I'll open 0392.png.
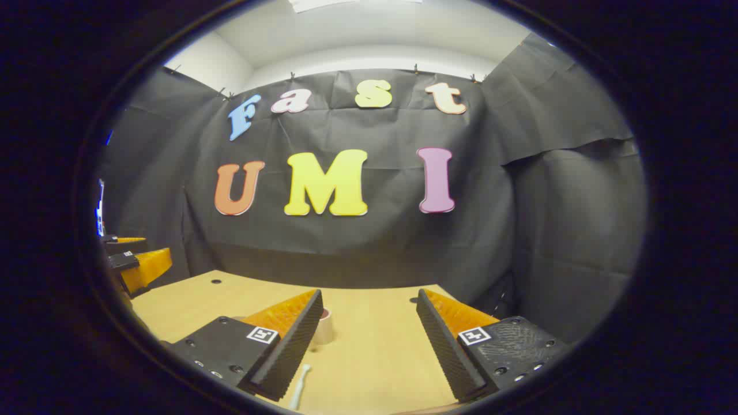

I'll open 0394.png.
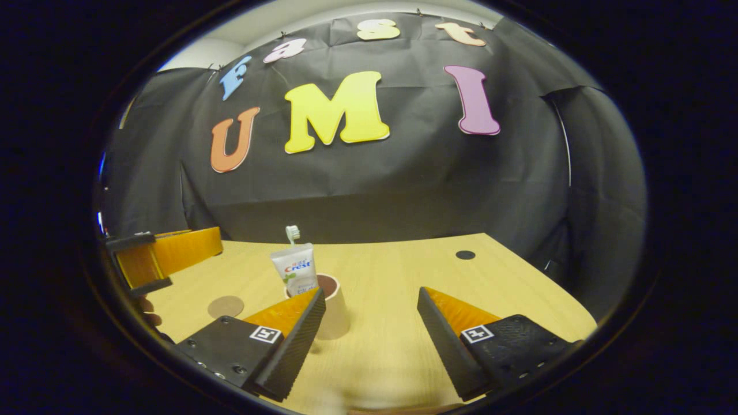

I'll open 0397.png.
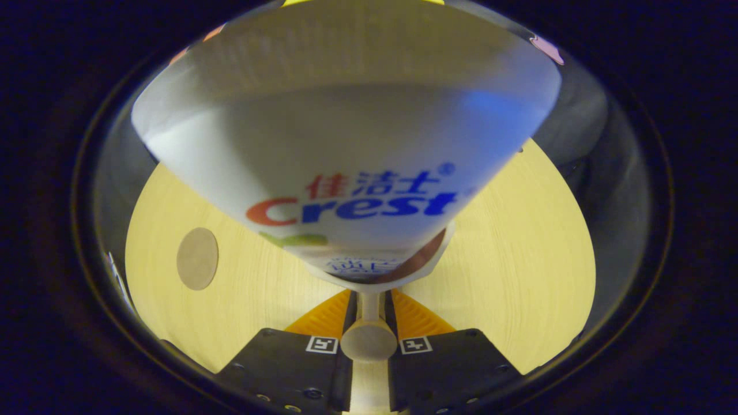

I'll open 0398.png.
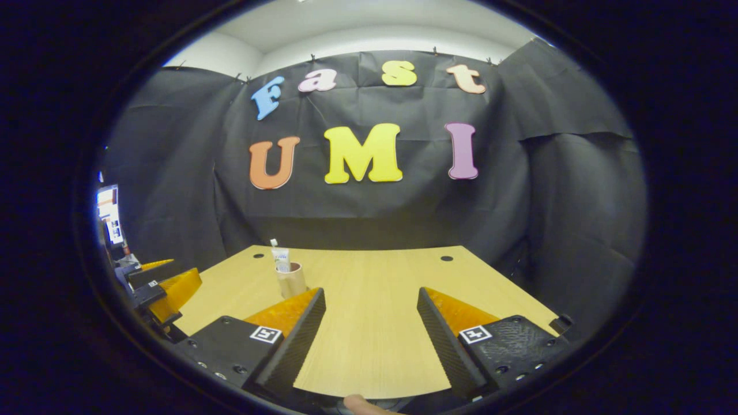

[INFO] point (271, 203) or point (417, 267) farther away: point (271, 203)
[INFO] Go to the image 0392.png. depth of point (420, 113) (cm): 78
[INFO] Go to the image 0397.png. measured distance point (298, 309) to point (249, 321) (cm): 6
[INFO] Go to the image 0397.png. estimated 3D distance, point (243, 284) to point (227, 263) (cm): 4
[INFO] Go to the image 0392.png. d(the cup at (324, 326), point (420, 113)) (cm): 102
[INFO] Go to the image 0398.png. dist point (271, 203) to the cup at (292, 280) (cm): 54
